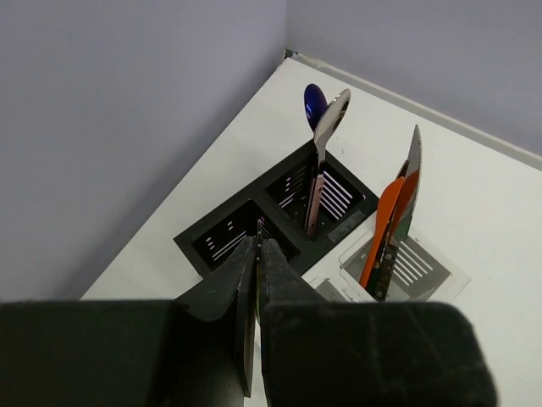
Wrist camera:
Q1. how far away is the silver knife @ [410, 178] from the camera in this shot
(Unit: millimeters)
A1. 294 millimeters, roughly.

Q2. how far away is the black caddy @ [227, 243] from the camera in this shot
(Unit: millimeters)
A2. 370 millimeters, roughly.

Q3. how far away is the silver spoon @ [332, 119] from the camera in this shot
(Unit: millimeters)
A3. 333 millimeters, roughly.

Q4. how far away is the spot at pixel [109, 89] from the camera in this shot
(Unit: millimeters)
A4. 340 millimeters, roughly.

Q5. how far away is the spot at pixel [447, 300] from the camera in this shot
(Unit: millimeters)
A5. 296 millimeters, roughly.

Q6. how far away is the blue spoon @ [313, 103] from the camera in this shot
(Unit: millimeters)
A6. 341 millimeters, roughly.

